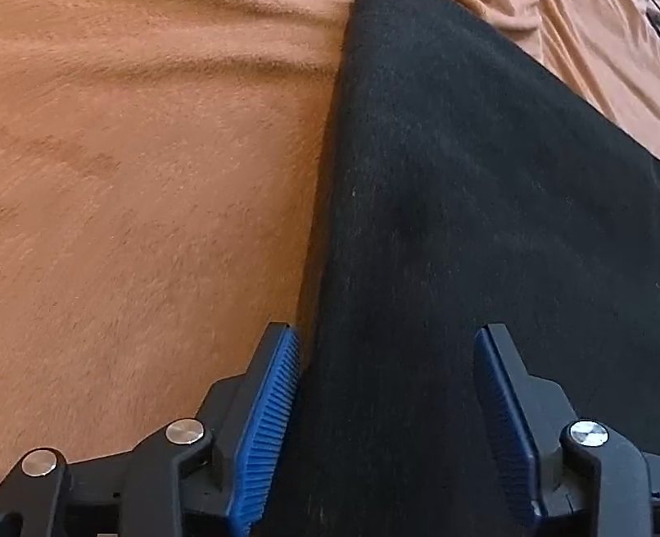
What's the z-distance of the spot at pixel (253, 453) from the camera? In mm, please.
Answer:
Roughly 83 millimetres.
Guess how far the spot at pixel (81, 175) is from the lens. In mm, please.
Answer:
I'd estimate 128 millimetres.
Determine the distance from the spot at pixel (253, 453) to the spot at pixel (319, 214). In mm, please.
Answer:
Straight line: 91 millimetres.
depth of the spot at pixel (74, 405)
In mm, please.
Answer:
The depth is 110 millimetres.
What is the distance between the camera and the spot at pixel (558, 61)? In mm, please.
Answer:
Its depth is about 324 millimetres.
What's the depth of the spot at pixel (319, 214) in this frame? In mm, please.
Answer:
158 millimetres from the camera.
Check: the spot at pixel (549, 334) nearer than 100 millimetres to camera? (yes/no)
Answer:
no
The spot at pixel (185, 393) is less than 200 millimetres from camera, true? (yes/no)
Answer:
yes
